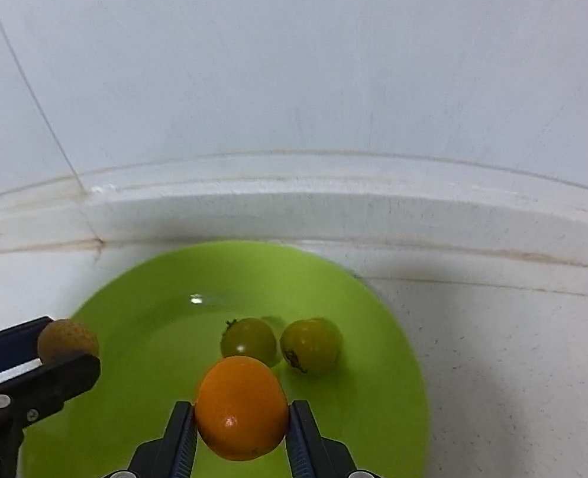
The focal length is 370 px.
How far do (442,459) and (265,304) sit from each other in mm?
130

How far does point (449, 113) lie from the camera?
0.188 m

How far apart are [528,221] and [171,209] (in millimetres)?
246

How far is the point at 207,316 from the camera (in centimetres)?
20.6

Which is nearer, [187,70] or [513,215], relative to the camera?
[187,70]

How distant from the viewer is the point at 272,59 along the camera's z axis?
178mm

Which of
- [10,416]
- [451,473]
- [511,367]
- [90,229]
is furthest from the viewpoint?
[90,229]

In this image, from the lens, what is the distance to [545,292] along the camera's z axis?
0.692 feet

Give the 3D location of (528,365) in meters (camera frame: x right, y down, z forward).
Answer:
(0.143, 0.065, 0.175)

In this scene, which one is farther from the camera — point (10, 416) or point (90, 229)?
point (90, 229)

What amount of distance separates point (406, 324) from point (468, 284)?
5.6cm

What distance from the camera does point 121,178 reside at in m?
0.241

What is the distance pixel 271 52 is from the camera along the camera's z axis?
17.5 centimetres

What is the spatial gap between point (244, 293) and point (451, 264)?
0.455 feet

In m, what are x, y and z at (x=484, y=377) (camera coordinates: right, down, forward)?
(0.110, 0.070, 0.174)

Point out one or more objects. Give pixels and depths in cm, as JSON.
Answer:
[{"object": "brown speckled round fruit", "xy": [67, 340], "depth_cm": 12.3}, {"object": "lime green plate", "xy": [378, 439], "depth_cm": 14.3}]

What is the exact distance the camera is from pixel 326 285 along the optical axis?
0.660ft

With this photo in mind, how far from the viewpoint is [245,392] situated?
3.88 inches
